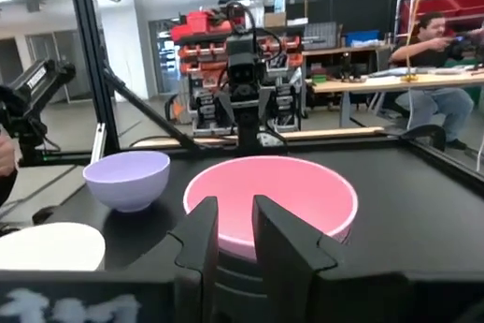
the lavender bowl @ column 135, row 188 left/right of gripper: Left.
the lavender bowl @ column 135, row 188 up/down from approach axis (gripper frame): Down by 15.4 cm.
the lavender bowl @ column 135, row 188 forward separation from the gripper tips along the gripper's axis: 32.5 cm.
